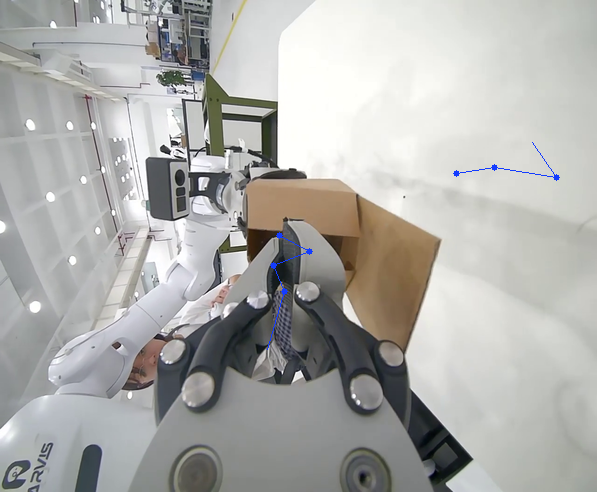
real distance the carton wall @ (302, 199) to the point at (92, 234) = 6.37m
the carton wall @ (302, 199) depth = 0.18m
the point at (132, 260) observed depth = 5.39m
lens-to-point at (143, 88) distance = 4.76m
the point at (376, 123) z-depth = 0.32m
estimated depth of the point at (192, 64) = 4.10m
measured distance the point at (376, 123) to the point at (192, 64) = 5.29m
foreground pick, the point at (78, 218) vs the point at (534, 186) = The point at (534, 186)
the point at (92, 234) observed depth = 4.71m
